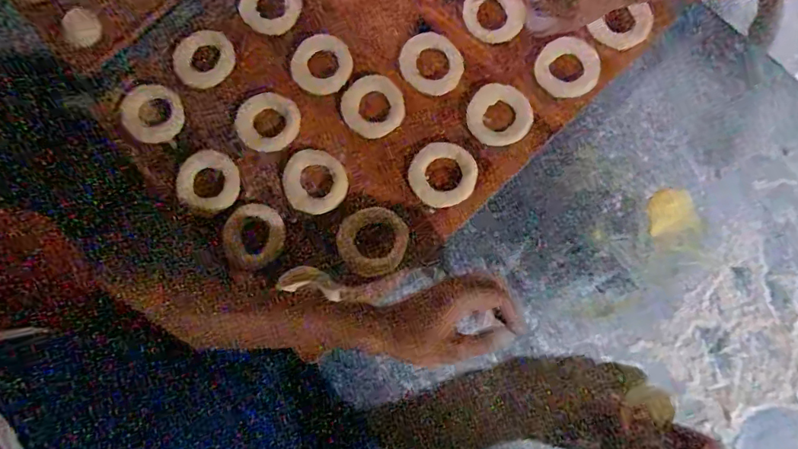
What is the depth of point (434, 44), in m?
0.576
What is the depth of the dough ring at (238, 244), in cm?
56.3
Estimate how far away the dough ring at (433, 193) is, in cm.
55.3
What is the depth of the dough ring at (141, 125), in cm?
59.0
